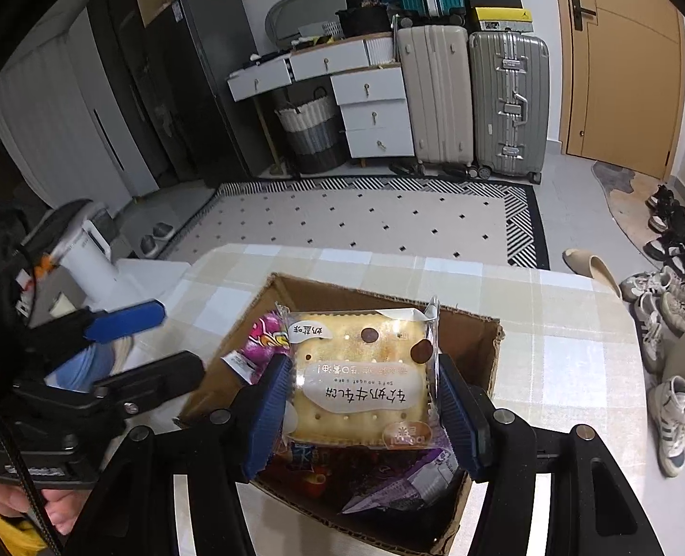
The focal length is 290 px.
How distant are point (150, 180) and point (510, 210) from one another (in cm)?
329.0

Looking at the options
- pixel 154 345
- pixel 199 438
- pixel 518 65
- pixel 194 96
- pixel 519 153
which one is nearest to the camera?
pixel 199 438

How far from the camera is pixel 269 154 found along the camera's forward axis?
211.1 centimetres

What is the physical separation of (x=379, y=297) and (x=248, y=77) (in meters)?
1.82

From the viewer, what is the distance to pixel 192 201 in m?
2.17

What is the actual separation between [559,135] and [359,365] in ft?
7.23

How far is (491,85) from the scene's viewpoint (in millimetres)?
1055

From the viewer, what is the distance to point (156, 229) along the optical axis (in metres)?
1.88

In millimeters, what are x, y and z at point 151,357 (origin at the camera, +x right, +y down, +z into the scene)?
(-315, 125, 392)

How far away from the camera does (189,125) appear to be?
185.6 centimetres

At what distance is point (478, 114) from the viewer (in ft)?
3.96

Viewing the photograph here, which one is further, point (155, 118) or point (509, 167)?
point (155, 118)

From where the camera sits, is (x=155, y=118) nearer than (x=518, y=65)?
No

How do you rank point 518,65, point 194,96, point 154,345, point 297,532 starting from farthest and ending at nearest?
point 194,96, point 518,65, point 154,345, point 297,532

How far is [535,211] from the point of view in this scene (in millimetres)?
1220

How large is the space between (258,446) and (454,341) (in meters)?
0.19

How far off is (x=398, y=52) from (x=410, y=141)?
53.1 cm

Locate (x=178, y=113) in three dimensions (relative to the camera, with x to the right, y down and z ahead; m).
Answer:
(-1.333, -1.323, 1.803)

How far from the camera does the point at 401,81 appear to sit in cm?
121.6

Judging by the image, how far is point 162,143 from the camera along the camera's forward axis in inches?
83.09

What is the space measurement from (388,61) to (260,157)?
1241mm

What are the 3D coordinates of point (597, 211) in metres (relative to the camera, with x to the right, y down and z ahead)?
(1.379, -0.383, 1.118)
